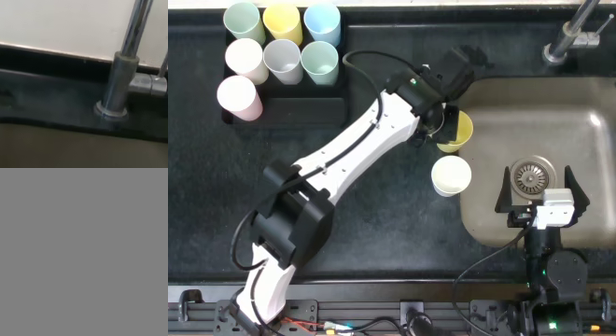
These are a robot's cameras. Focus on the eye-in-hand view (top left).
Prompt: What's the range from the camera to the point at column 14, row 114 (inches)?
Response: In camera coordinates, the point at column 14, row 114 has a depth of 15.0 inches.

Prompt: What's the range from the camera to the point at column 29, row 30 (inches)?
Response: In camera coordinates, the point at column 29, row 30 has a depth of 18.6 inches.

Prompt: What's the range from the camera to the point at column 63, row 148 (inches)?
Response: In camera coordinates, the point at column 63, row 148 has a depth of 14.1 inches.

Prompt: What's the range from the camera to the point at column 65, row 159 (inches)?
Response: In camera coordinates, the point at column 65, row 159 has a depth of 13.6 inches.

